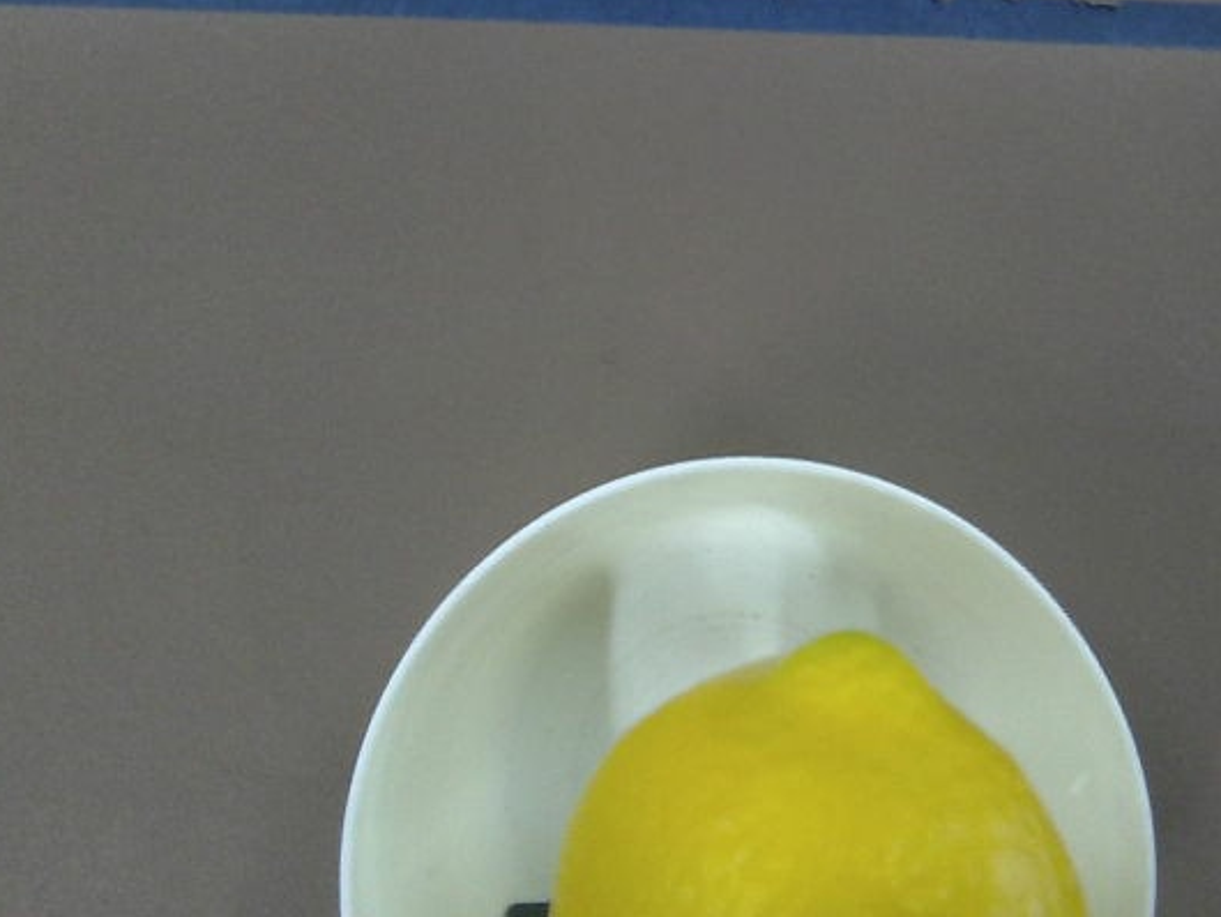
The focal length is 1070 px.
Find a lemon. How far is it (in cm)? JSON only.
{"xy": [812, 779], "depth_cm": 14.2}
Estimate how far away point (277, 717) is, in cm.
20.0
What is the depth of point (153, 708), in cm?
20.0
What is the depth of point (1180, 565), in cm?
20.7
